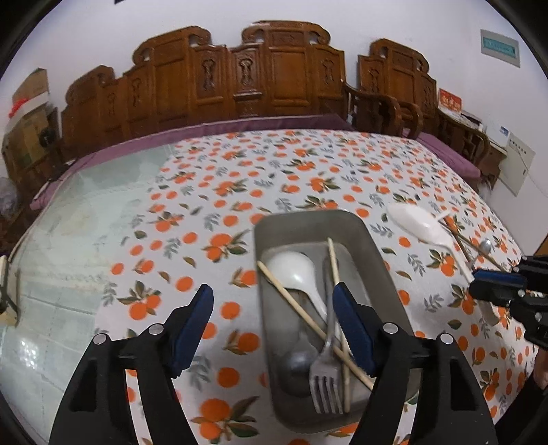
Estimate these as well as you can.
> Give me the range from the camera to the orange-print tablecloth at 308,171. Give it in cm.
I'd estimate 40.1 cm.
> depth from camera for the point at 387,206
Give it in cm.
It's roughly 32.5 cm from the lens.
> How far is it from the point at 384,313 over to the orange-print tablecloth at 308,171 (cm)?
Around 30.3 cm.
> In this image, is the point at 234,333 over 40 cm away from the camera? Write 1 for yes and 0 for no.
0
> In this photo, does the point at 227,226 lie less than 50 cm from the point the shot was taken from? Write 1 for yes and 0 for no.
1
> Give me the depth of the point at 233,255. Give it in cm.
Roughly 25.8 cm from the viewpoint.
